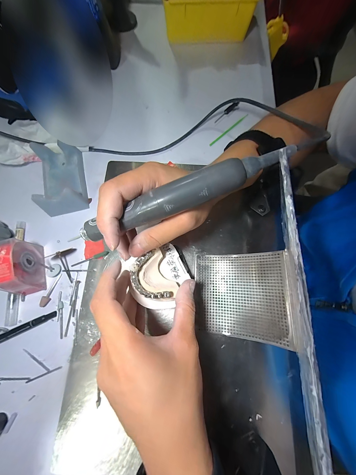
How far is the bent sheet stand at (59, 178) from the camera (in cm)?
26.2
